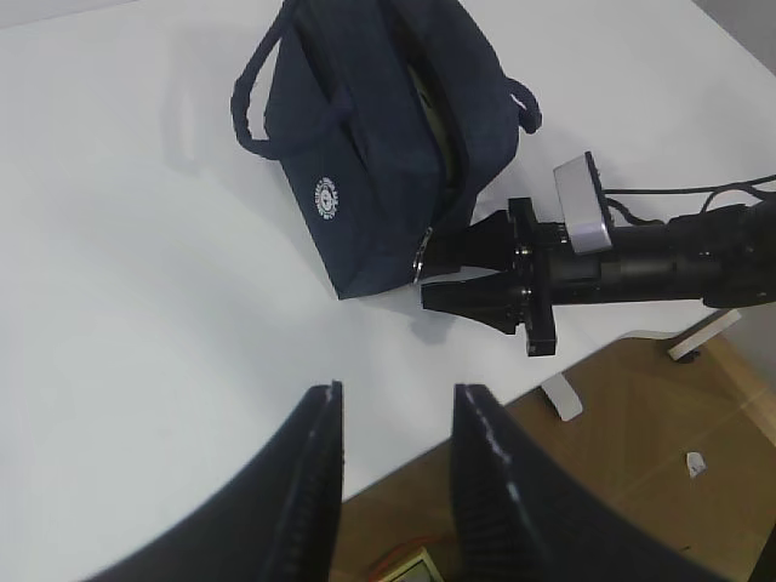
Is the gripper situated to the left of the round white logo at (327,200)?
No

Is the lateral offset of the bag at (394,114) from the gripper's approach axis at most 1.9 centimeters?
No

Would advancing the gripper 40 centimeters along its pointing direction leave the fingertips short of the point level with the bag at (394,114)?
No

